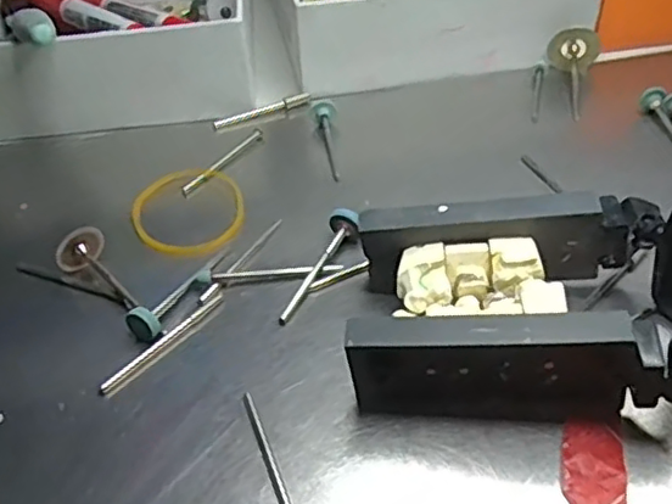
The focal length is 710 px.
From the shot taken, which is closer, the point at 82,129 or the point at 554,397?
the point at 554,397

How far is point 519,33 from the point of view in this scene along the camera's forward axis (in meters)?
0.304

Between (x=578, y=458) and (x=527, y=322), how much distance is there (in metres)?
0.035

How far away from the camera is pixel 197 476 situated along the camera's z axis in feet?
1.087

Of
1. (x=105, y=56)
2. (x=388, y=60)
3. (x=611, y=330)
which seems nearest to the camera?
(x=611, y=330)

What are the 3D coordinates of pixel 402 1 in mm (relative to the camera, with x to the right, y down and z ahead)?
(27, -101, 288)

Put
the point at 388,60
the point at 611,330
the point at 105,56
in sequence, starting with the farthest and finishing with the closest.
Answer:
1. the point at 388,60
2. the point at 105,56
3. the point at 611,330

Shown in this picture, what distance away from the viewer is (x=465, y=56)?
12.08 inches

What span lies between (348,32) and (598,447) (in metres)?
0.192

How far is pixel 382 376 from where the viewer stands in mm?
170

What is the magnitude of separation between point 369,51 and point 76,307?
0.174 meters

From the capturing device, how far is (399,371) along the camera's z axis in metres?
0.170

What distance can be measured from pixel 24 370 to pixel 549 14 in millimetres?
268

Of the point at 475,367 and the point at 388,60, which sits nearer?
the point at 475,367

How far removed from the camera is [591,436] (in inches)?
6.65

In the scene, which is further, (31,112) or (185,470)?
(185,470)

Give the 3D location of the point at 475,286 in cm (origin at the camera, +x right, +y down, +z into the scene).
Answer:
(3.6, 0.9, 18.7)

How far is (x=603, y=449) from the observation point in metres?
0.166

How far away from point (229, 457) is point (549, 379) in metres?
0.213

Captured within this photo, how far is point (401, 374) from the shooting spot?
171 millimetres

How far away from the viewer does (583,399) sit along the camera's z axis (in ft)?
0.554

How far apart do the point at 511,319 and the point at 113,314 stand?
0.734 ft

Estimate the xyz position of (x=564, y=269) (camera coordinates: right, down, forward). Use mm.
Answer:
(63, 5, 197)
